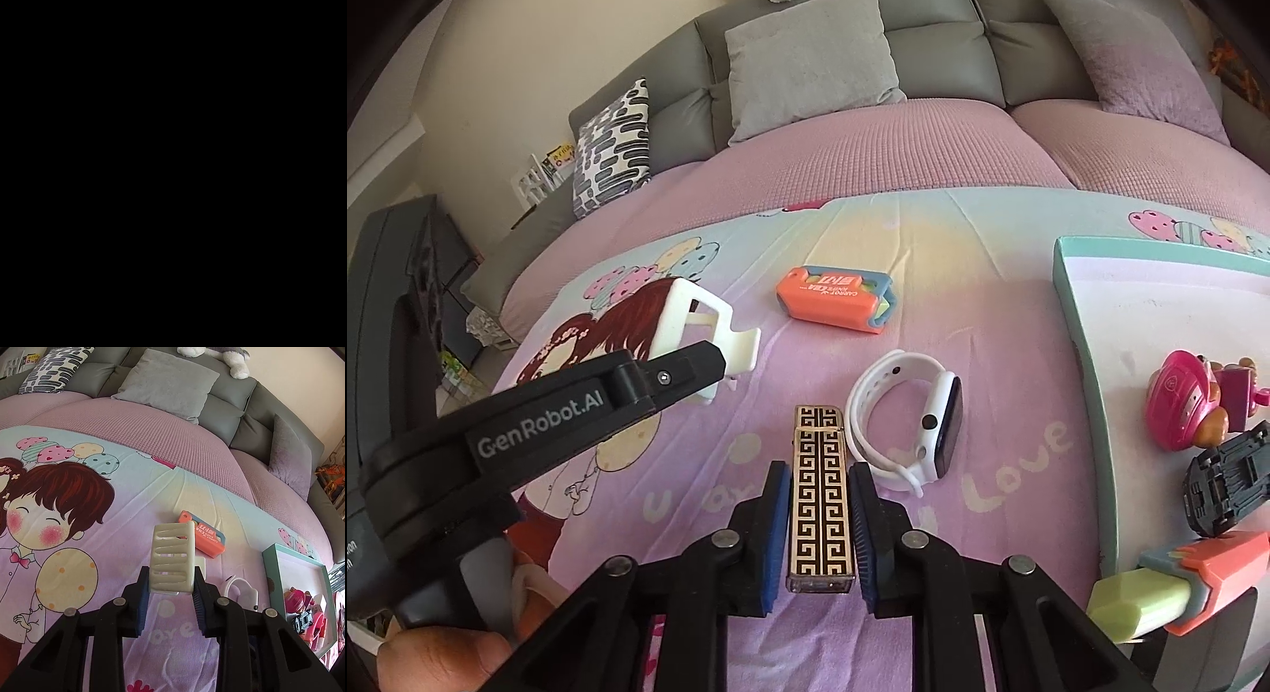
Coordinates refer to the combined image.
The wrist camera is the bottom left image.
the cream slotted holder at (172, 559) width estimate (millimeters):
30
